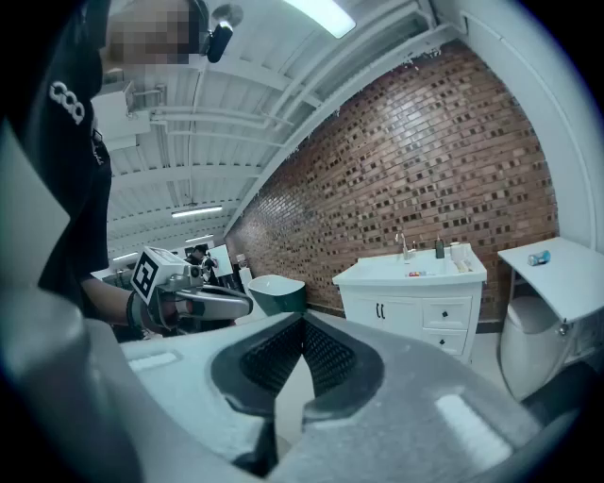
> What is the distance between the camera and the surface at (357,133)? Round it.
roughly 1.2 m
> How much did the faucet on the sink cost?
Can't tell from the photo
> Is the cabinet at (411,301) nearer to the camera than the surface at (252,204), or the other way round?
the cabinet at (411,301)
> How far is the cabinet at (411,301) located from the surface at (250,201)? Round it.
roughly 3.5 m
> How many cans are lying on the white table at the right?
One
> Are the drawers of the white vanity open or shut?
Shut
